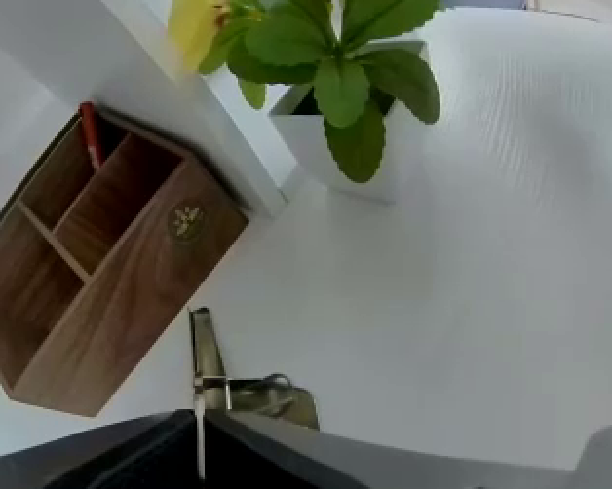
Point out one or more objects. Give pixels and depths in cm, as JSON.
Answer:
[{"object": "wooden box", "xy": [96, 279], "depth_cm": 12.9}]

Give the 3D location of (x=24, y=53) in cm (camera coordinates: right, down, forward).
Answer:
(-21.6, -17.6, 14.9)

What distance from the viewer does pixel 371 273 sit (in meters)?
0.156

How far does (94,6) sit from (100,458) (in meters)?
0.164

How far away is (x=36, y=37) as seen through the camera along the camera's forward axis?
0.120 metres

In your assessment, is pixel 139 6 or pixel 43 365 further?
pixel 43 365

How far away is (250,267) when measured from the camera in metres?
0.183

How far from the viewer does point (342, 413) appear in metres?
0.124

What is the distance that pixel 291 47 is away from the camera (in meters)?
0.089

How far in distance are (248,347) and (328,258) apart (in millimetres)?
65

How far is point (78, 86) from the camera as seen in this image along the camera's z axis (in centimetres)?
16.7

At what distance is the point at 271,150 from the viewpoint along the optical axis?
20.0 centimetres

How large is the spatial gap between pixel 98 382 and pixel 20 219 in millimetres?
140

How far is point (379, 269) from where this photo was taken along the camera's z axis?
15.5 cm

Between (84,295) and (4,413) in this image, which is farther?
(4,413)

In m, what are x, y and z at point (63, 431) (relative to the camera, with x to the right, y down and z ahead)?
(-0.175, 0.150, 0.147)

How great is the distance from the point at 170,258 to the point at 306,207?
0.299 feet

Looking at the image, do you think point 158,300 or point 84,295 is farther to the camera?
point 158,300
